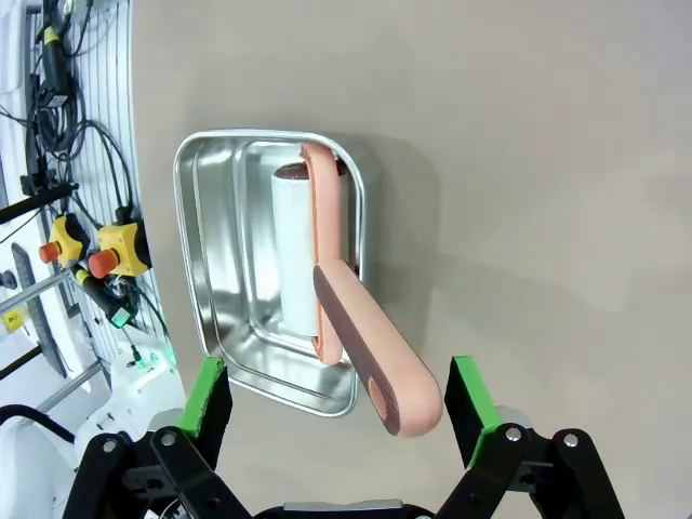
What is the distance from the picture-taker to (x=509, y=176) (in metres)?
0.20

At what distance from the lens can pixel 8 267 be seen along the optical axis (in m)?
0.89

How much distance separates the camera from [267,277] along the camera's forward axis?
11.91 inches

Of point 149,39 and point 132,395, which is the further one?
point 132,395

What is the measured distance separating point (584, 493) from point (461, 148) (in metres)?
0.18

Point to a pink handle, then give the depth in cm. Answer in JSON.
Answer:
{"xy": [362, 335], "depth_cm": 14.2}

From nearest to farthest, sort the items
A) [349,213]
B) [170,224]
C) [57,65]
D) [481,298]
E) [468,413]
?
[468,413]
[349,213]
[481,298]
[170,224]
[57,65]

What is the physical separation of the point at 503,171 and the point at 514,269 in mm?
60

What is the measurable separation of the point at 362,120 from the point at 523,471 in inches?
7.95

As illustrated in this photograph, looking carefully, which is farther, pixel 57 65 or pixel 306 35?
pixel 57 65

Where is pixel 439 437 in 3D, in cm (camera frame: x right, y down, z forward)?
(7.6, 14.0, 29.6)

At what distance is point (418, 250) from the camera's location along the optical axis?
0.24 metres

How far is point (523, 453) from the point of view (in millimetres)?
85

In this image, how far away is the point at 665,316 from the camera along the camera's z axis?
186 mm

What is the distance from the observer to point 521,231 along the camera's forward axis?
0.693ft

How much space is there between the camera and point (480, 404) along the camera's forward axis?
0.11 metres

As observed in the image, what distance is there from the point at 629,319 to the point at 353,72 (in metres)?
0.23

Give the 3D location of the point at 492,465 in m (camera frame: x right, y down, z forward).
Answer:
(0.035, 0.047, 0.080)
